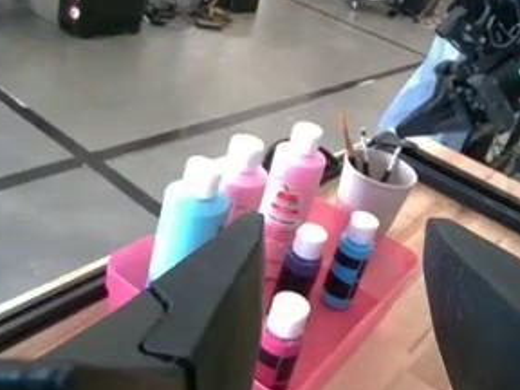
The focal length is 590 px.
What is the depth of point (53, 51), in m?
3.24
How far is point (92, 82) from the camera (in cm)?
301.6
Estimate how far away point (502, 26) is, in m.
0.56
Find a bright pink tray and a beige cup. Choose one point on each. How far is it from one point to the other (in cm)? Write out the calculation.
Bright pink tray: at (392, 262), depth ≈ 59.8 cm
Beige cup: at (369, 194), depth ≈ 62.1 cm
Gap in the image plane ≈ 7.2 cm
Depth gap = 62.1 - 59.8 = 2.3 cm
Total distance = sqrt(gap in the image plane^2 + depth gap^2) = sqrt(7.2^2 + 2.3^2) = 7.6 cm
